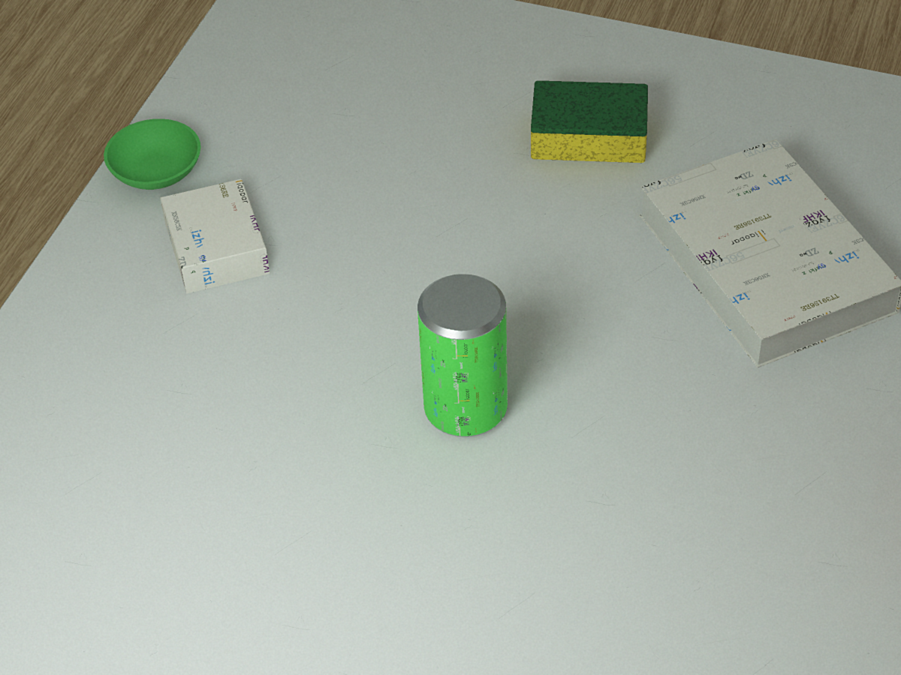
(1) Give me the range from the camera to the book located at 769,252. (in m) Digits only.
Solution: 1.54
(2) what is the distance from camera to the sponge located at 589,121 minus the distance to the can located at 463,354
(in m) Digits only.
Solution: 0.26
(3) Range to the box located at 215,235 (m)? Digits only.
Solution: 1.58
(4) How much depth separates the point at 790,127 from the point at 96,161 (m)? Digits only.
Solution: 0.95
(5) Which sits closer to the camera, the point at 498,256 or the point at 609,649, in this frame?
Solution: point at 609,649
(6) Given the point at 431,392 and the point at 152,149, return the one closer to the camera.
Solution: point at 431,392
